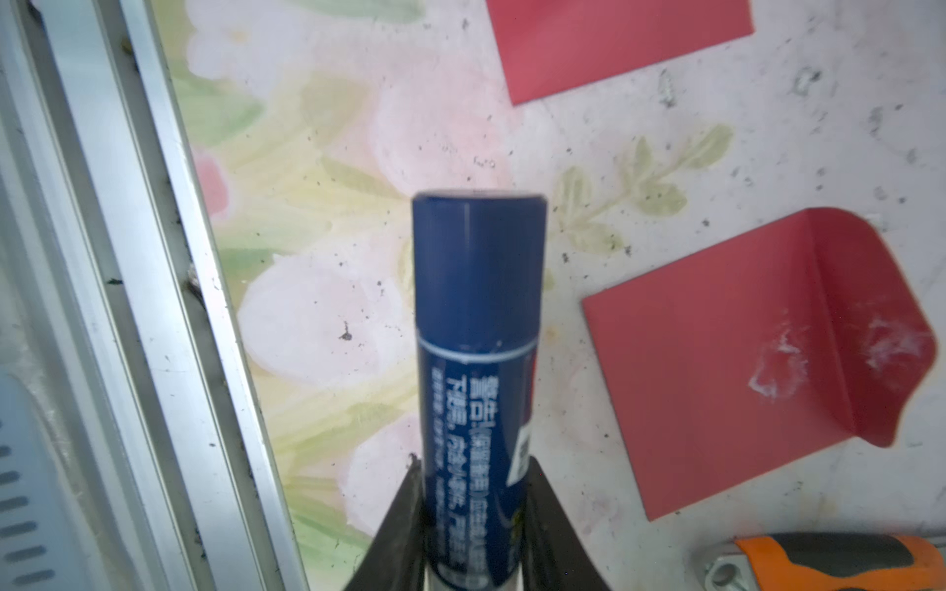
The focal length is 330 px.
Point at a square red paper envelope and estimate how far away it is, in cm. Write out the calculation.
Pixel: (766, 347)
Edges: (732, 239), (800, 457)
Apparent size = √((800 − 732)² + (457 − 239)²) = 228 px
Actual size ≈ 10.8 cm
Distance from the camera = focal length × actual size ÷ apparent size = 330 × 10.8 ÷ 228 = 15.6 cm
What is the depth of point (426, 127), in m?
0.140
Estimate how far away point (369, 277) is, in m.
0.145
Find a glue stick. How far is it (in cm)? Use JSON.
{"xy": [494, 345], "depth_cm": 5.8}
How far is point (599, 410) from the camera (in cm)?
15.6
